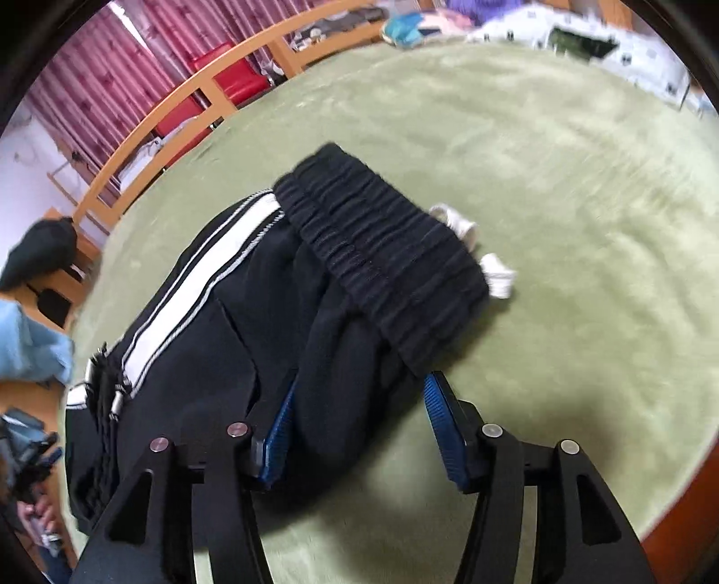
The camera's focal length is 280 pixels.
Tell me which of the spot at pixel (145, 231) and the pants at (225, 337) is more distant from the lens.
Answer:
the spot at pixel (145, 231)
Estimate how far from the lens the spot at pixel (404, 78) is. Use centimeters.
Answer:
37.6 cm
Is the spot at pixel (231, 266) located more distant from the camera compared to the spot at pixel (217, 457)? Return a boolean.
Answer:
true
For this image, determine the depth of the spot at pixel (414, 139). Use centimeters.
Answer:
24.6 cm
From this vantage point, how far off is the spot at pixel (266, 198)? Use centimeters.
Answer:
15.7 cm
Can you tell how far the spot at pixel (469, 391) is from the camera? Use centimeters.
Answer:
12.1 cm
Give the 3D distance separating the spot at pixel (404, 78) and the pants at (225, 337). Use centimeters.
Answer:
51.2 cm
